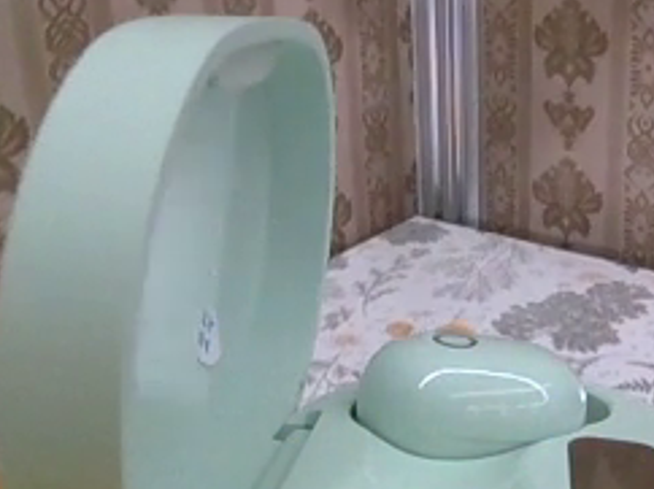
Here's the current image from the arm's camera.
Getting the lid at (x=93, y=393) to the glossy whitish earbud means moving it which way on screen, right or left? Answer in JSON.
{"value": "right"}

Is the lid farther from or closer to the camera than the glossy whitish earbud? State which. Answer in JSON.
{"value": "closer"}

